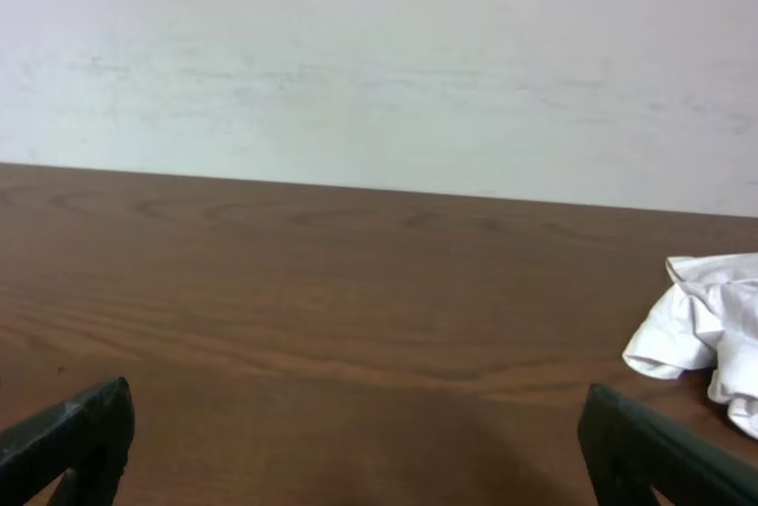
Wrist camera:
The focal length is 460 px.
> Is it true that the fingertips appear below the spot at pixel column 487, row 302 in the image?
Yes.
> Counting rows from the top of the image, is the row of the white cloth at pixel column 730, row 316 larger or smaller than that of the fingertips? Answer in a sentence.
The row number is smaller for the white cloth at pixel column 730, row 316.
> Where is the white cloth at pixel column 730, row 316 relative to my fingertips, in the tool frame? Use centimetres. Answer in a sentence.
Move 26.6 cm right, 10.6 cm down and 20.4 cm forward.
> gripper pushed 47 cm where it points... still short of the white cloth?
no
